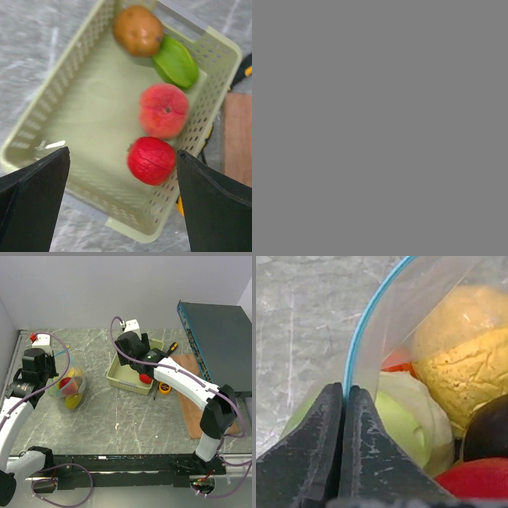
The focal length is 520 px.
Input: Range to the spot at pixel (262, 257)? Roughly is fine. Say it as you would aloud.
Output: Thirty-nine centimetres.
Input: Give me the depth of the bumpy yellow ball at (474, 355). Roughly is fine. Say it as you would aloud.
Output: Twenty-eight centimetres.
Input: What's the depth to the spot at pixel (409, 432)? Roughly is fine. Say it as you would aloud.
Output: Twenty-four centimetres.
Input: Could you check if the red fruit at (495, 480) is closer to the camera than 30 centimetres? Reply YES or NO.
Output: YES.
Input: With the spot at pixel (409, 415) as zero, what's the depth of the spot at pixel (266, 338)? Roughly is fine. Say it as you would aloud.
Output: Fourteen centimetres.
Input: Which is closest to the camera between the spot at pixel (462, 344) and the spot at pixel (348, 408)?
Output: The spot at pixel (348, 408).
